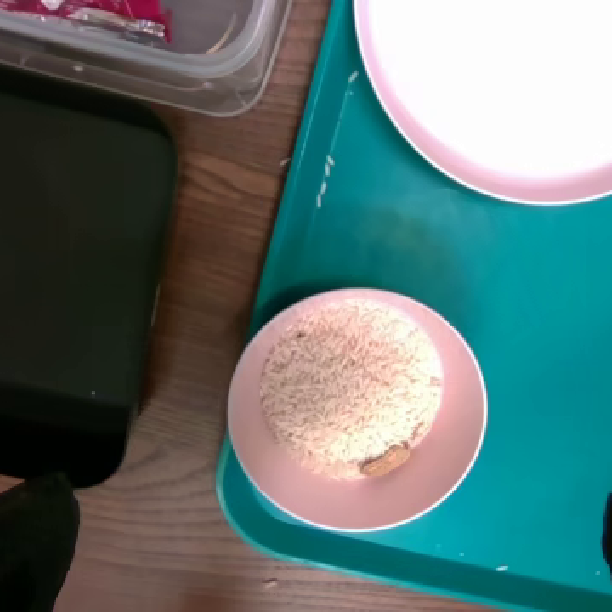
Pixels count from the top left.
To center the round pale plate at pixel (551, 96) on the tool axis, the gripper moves 10 centimetres to the right and 5 centimetres up.
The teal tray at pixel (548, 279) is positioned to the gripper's right.
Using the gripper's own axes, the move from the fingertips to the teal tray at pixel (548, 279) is 11 centimetres to the right, 4 centimetres down and 20 centimetres forward.
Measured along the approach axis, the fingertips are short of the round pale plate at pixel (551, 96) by 22 centimetres.
